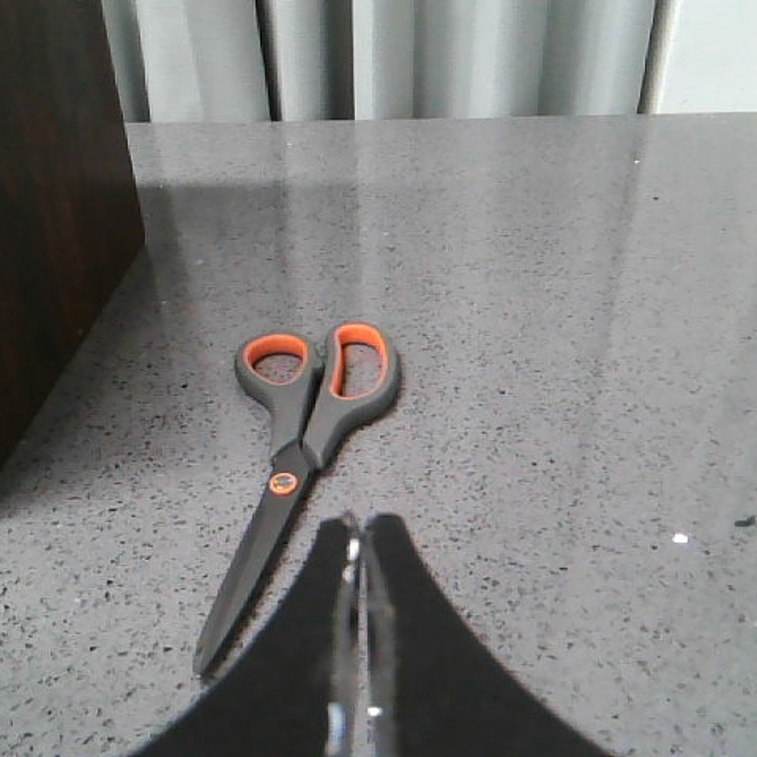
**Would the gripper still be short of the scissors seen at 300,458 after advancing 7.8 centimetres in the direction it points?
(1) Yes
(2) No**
1

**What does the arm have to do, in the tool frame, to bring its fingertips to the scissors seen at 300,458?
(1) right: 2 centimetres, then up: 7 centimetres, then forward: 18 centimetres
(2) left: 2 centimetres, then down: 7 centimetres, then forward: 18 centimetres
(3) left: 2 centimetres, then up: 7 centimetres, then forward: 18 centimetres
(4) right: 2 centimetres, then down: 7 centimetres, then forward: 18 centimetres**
2

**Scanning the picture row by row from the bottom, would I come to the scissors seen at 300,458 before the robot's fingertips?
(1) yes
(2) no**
2

